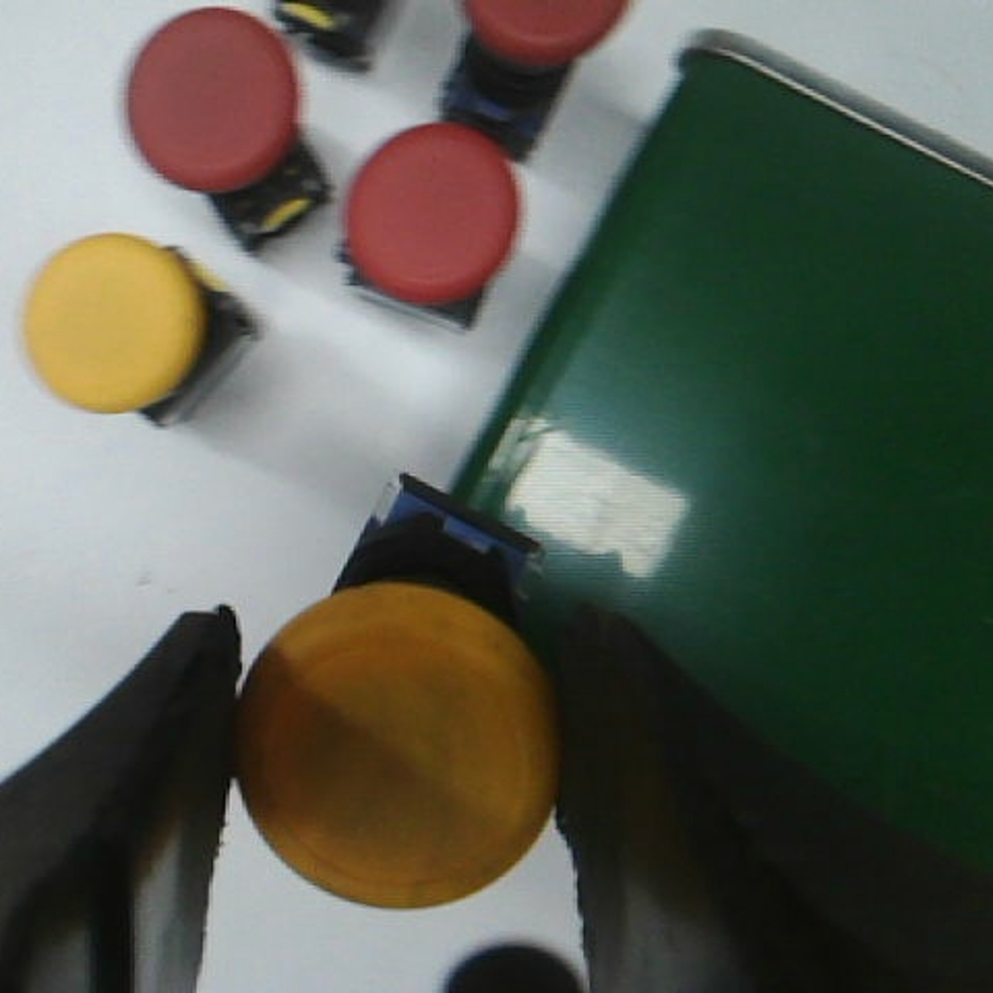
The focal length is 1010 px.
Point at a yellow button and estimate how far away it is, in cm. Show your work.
Pixel: (116, 309)
Edges: (34, 283), (193, 363)
Span in pixels = √((193 − 34)² + (363 − 283)²) = 178 px
Real span ≈ 3.7 cm
Depth = focal length × real span ÷ span in pixels = 1010 × 3.7 ÷ 178 = 21.0 cm
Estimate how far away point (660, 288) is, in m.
0.218
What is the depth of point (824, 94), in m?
0.215
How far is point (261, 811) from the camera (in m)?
0.120
